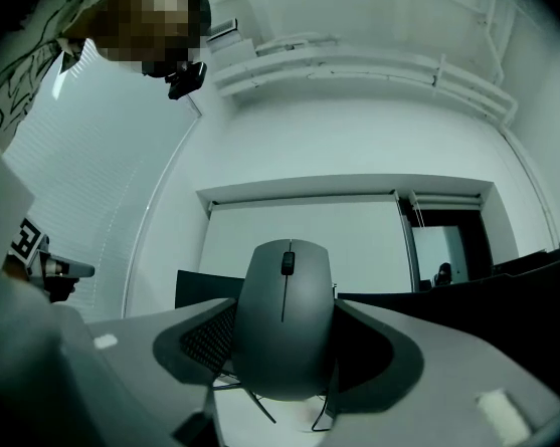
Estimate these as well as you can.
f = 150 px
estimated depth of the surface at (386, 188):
31.0 in
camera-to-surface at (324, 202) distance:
34.9 in
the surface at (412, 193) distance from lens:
29.8 in
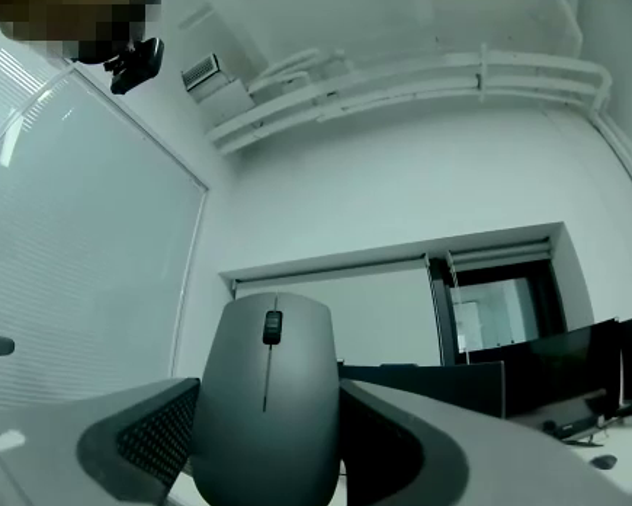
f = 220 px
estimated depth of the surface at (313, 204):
56.7 in
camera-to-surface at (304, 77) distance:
53.5 in
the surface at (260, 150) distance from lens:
76.0 in
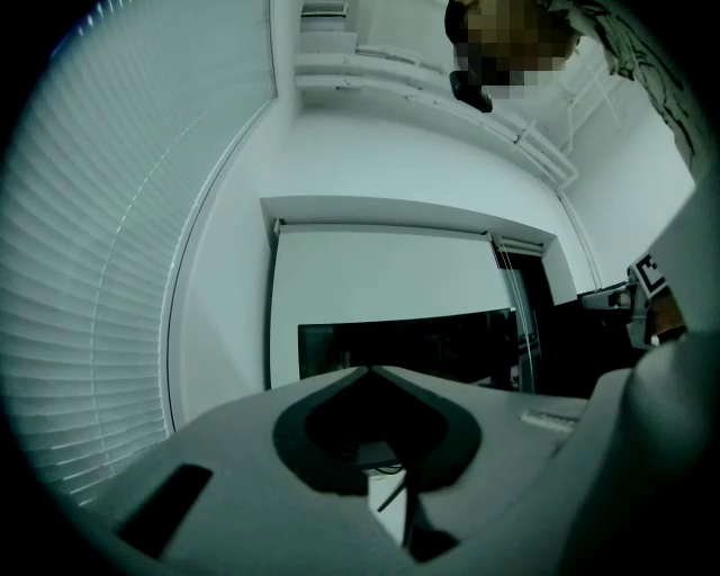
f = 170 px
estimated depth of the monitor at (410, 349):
13.9 in
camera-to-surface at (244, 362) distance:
19.7 in
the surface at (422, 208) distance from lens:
30.4 in
